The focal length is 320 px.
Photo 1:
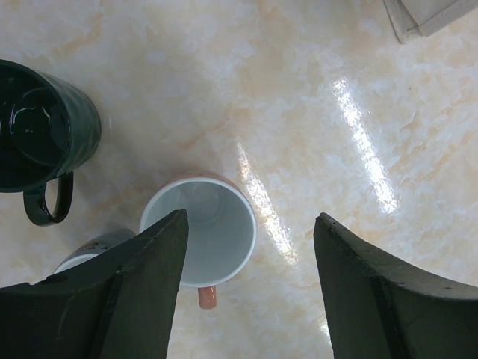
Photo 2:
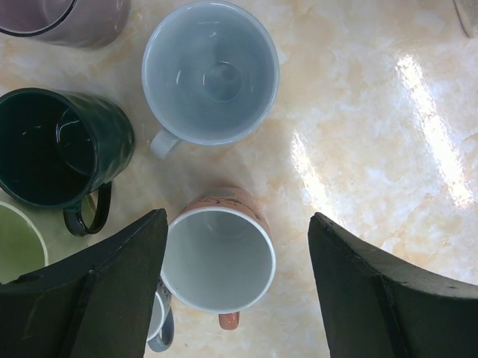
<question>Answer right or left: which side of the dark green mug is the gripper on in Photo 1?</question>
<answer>right</answer>
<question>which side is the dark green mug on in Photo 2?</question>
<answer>left</answer>
